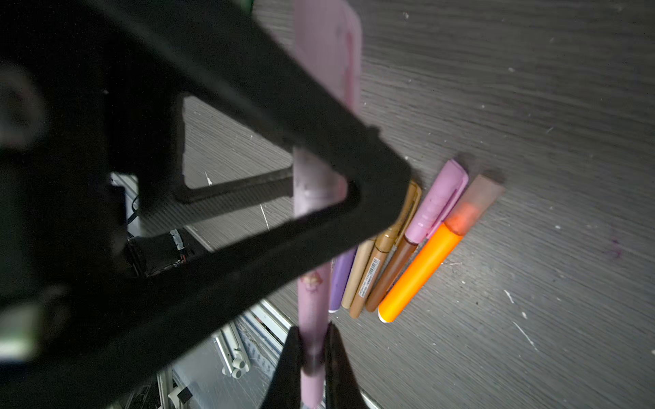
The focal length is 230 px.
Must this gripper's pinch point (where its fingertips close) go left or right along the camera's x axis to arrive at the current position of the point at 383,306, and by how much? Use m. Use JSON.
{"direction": "right", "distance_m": 0.060}

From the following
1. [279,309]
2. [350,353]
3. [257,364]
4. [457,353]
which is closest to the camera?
[457,353]

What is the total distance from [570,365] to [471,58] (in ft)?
0.611

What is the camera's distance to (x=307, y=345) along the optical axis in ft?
0.273

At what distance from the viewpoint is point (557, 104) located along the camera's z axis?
4.69 inches

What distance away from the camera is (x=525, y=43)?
0.394 feet

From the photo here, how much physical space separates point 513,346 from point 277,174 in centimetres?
19.4

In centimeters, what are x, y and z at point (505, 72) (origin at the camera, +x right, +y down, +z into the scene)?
(10.6, -7.0, 12.7)

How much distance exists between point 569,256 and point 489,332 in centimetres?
7.0

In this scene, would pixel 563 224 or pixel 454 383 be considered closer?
pixel 563 224

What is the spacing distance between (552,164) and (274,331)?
1.064 ft

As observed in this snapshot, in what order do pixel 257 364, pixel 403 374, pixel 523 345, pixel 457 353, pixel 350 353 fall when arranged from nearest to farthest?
pixel 523 345
pixel 457 353
pixel 403 374
pixel 350 353
pixel 257 364

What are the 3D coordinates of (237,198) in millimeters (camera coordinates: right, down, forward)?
(-33, -3, 99)

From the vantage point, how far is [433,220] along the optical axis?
0.157 m

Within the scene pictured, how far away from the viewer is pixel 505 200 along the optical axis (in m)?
0.141

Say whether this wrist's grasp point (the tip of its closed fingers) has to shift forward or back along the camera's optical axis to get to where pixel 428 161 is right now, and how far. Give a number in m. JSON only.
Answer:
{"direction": "forward", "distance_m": 0.065}

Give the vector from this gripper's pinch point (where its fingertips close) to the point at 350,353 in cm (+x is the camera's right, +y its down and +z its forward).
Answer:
(4.1, 10.0, 15.5)

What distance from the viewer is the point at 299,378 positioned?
0.070 metres

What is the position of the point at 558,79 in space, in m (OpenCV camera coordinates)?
(0.125, -0.060, 0.117)

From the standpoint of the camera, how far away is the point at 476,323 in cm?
16.8

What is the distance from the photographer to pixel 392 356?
21.8 centimetres

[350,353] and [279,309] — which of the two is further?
[279,309]

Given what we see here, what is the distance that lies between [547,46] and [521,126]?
0.036m

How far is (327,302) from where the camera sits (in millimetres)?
79

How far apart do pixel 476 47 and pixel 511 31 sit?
15 millimetres

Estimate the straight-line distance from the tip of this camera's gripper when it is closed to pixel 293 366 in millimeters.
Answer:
24
